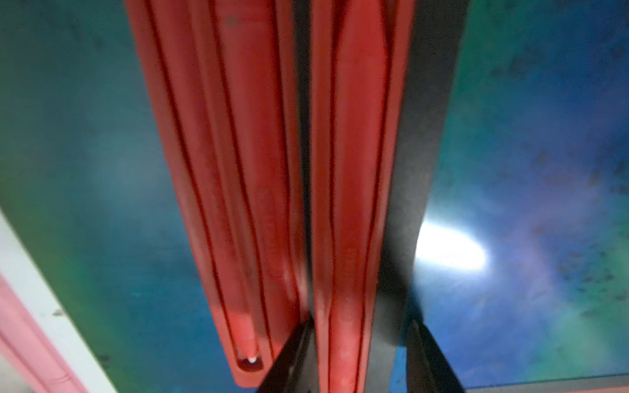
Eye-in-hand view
**Quick one: depth of pixel (568, 307)?
Options: 6.6 inches | 3.3 inches**
3.3 inches

**Please tell me the depth of pixel (460, 225) as seen from the camera.
Options: 7.8 inches | 1.7 inches | 2.8 inches | 4.7 inches**
2.8 inches

**How far is pixel (498, 365) from me, looking through this camera?
Options: 1.1 inches | 2.0 inches | 3.9 inches | 0.6 inches**
3.9 inches

**Length of the straight line joining pixel (460, 225) and pixel (568, 307)?
Options: 4.1 inches | 2.1 inches**
2.1 inches

**How far back from the lens is pixel (583, 292)?
Options: 2.0 inches | 3.2 inches | 1.3 inches**
3.2 inches

**Work out how far pixel (200, 194) is from the camera's viewpoint.
Options: 0.6 inches | 1.3 inches | 6.0 inches | 2.8 inches**
2.8 inches

**Measure pixel (498, 365) to pixel (150, 310), straight line.
Options: 7.2 inches | 4.7 inches**
4.7 inches

**is the camera less than 8 inches away from pixel (150, 310)
Options: No | Yes**
Yes

